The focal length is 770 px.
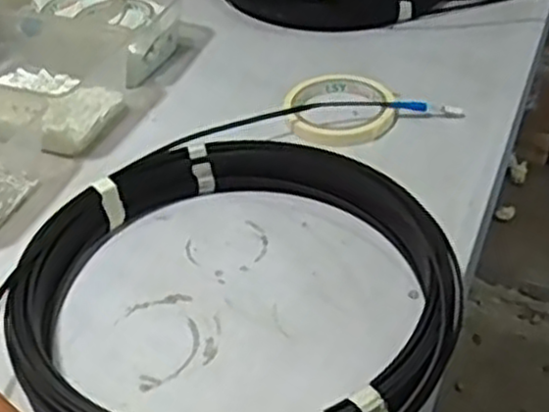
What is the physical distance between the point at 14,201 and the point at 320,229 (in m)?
0.245

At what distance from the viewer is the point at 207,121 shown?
27.36 inches

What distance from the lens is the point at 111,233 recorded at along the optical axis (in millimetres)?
574

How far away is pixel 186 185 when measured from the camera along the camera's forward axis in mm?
600

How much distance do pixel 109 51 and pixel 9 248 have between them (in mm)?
209

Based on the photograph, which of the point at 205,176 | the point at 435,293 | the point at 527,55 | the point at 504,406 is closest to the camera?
the point at 435,293

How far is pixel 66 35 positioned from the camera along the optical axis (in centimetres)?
72.0

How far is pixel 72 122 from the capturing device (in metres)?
0.651

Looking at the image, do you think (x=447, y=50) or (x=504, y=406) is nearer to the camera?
(x=447, y=50)

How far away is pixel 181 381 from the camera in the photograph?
0.478 metres

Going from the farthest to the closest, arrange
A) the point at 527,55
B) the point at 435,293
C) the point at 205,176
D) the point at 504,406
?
the point at 504,406 > the point at 527,55 > the point at 205,176 > the point at 435,293

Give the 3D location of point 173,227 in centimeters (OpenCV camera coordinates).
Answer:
(-7.8, 1.6, 58.5)

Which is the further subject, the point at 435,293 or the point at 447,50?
the point at 447,50

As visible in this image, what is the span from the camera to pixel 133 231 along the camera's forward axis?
58.0 cm

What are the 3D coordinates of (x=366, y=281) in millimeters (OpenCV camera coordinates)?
(61, 50, 533)

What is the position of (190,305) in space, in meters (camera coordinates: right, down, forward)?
(-0.057, 0.066, 0.522)

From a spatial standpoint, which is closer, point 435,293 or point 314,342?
point 435,293

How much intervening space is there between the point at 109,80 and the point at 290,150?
0.732 feet

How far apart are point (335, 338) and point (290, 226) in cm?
11.2

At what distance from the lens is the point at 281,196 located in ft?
1.964

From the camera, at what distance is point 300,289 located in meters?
0.529

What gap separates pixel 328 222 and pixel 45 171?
245mm

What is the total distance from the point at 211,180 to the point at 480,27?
1.148 ft
